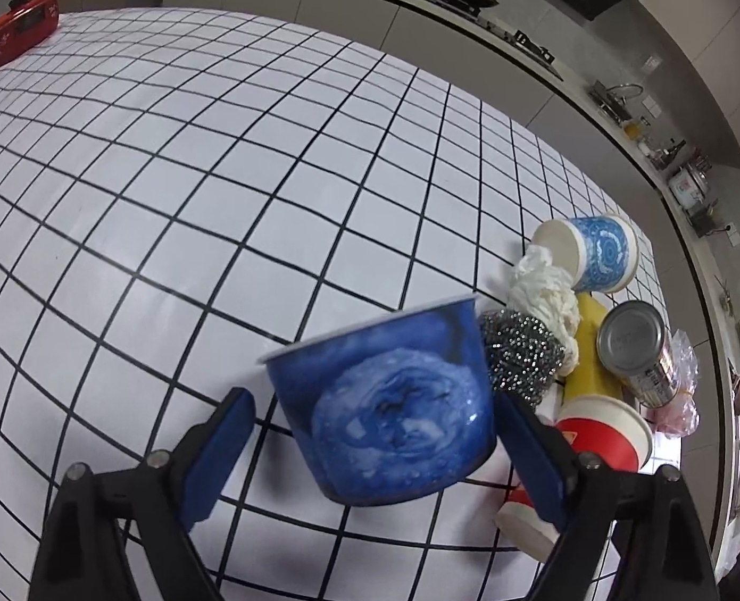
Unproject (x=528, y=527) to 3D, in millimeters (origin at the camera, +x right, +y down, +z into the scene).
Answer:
(73, 105, 110)

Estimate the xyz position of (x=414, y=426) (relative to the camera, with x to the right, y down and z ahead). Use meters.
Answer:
(0.012, 0.033, 0.080)

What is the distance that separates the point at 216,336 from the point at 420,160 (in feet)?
0.661

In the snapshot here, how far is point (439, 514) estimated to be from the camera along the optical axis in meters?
0.136

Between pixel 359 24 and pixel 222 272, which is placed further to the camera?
pixel 359 24

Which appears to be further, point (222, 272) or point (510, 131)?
point (510, 131)

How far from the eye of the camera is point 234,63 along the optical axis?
0.230m

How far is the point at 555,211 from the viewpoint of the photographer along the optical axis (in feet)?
0.973

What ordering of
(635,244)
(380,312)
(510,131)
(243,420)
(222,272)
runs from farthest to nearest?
(510,131) > (635,244) > (380,312) > (222,272) > (243,420)

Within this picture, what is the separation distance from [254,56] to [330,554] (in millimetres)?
397

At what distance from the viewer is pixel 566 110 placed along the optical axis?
1.100m

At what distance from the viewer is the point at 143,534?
0.041 metres

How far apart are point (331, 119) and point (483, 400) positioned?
233mm

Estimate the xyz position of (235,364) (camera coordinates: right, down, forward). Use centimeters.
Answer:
(-6.0, 2.9, 13.6)

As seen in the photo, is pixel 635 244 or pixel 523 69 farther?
pixel 523 69

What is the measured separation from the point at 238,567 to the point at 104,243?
0.574 ft

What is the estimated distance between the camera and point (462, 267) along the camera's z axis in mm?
208

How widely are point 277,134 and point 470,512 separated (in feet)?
0.881

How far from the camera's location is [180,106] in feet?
0.613

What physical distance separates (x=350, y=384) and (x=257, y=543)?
3.76 inches

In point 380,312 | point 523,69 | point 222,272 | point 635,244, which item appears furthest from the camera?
point 523,69

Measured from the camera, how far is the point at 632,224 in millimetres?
407

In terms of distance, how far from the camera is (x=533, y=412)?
89 millimetres
